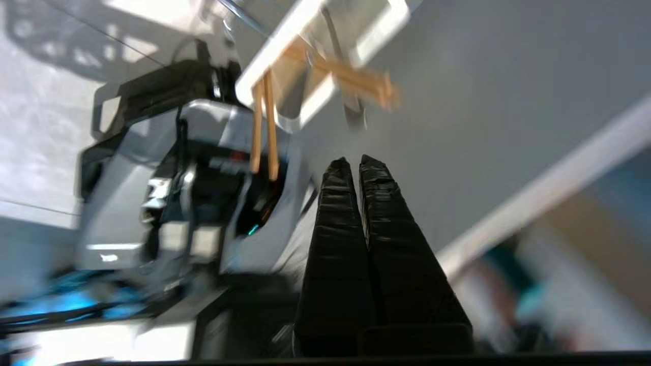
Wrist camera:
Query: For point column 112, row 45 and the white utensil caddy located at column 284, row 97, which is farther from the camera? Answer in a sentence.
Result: Point column 112, row 45 is farther.
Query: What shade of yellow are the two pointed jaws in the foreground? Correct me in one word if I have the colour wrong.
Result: Black
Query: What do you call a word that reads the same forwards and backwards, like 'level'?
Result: A word that reads the same in both directions is called a palindrome.
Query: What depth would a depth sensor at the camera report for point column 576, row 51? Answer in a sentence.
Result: I'd estimate 234mm.
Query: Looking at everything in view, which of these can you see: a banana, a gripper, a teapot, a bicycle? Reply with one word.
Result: Gripper
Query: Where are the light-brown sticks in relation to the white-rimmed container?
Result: The light-brown sticks are resting in the white-rimmed container and poking out over its edges.
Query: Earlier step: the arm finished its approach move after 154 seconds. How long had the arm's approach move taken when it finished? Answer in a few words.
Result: 154 seconds
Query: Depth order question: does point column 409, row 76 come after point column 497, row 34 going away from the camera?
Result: Yes.
